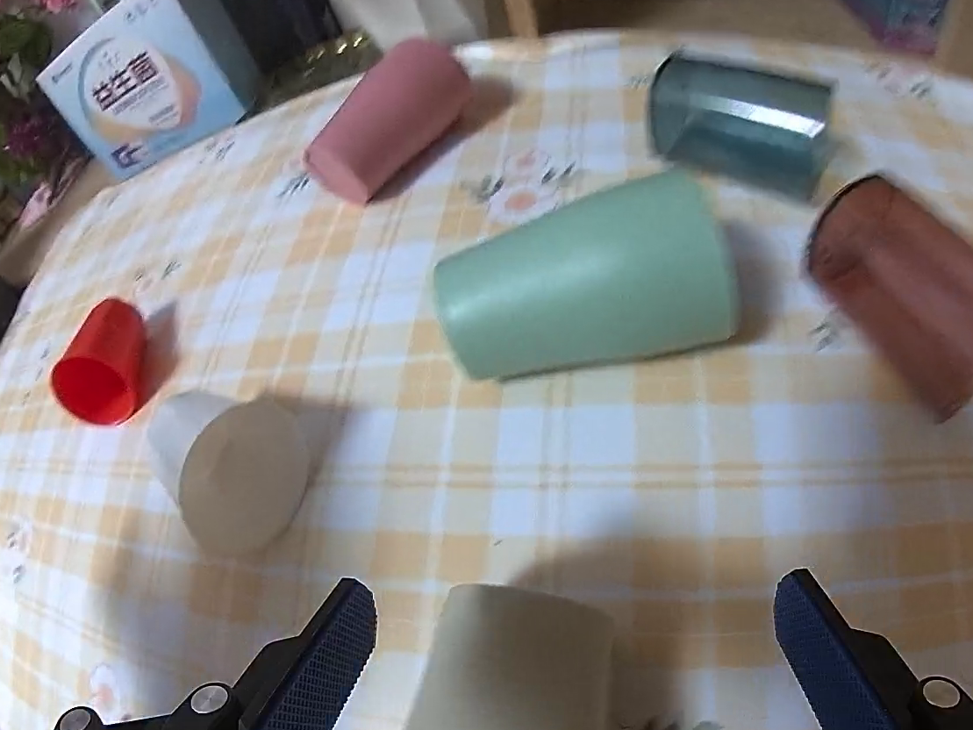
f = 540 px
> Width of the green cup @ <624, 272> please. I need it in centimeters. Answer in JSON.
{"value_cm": 6}
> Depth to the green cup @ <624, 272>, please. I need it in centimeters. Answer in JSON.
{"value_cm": 18}
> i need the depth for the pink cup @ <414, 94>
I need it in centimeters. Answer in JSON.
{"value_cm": 27}
